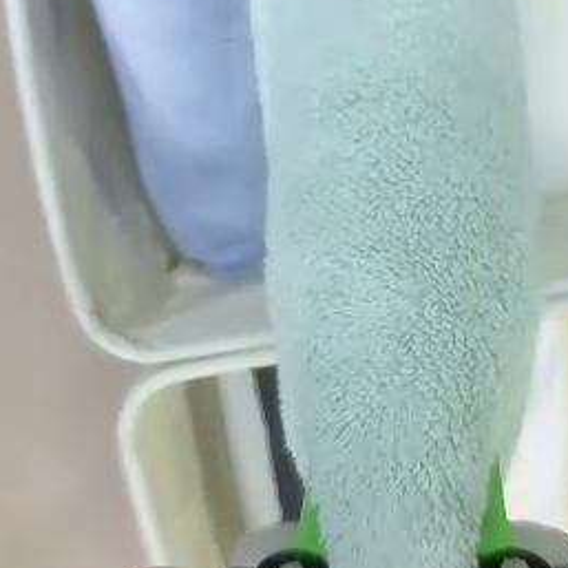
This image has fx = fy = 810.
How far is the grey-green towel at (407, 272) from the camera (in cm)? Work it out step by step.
Physical size ≈ 4.7 cm
Edges: (266, 281), (535, 265)
Size in the image = sqrt((535 - 266)^2 + (281 - 265)^2) = 269 px
Depth = focal length * physical size / size in the image = 810 * 4.7 / 269 = 14.2 cm
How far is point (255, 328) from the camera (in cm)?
31.1
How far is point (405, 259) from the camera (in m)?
0.128
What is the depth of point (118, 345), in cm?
30.0
